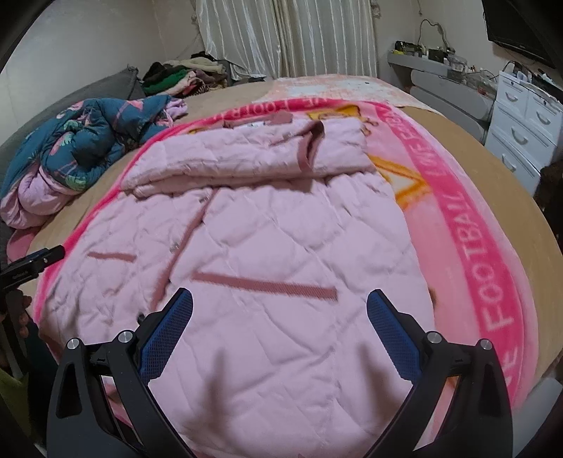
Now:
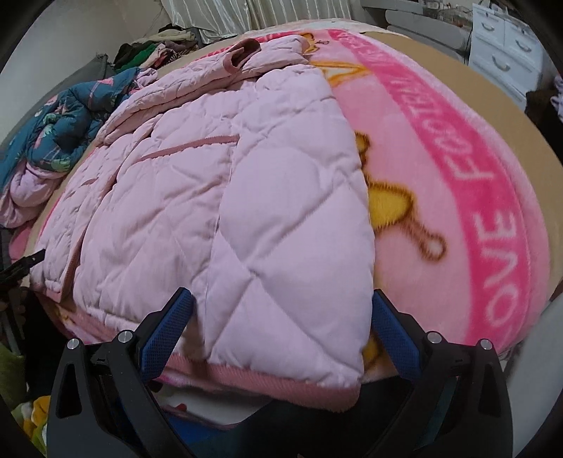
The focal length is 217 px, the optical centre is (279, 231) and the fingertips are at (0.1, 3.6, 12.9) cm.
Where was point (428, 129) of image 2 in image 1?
[476, 277]
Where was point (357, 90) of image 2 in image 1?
[425, 224]
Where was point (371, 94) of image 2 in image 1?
[437, 232]
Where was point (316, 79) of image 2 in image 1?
[394, 210]
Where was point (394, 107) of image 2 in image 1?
[453, 251]
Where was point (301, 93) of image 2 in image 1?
[388, 237]
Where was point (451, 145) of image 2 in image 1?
[490, 294]
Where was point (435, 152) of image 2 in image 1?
[478, 306]
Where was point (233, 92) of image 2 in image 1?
[304, 198]
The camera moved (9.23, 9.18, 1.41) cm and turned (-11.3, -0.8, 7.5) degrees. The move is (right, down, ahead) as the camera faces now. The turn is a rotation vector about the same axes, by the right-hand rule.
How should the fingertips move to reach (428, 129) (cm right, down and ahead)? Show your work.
Same point in image 1: (476, 277)
Lens distortion: too large to triangulate
Depth ≈ 16.0 cm
Right of the camera ≈ 14.9 cm
Down from the camera ≈ -10.2 cm
Offset = (right, down, depth) - fingertips = (14.9, -10.2, 16.0) - (0.1, 3.6, 12.9) = (14.8, -13.8, 3.1) cm
Between the fingers? no
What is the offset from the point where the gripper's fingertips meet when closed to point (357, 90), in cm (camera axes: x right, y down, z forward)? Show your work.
Same point in image 1: (425, 224)
Lens distortion: too large to triangulate
Depth ≈ 21.7 cm
Right of the camera ≈ 9.7 cm
Down from the camera ≈ -17.7 cm
Offset = (right, down, depth) - fingertips = (9.7, -17.7, 21.7) - (0.1, 3.6, 12.9) = (9.6, -21.3, 8.8) cm
Between the fingers? no
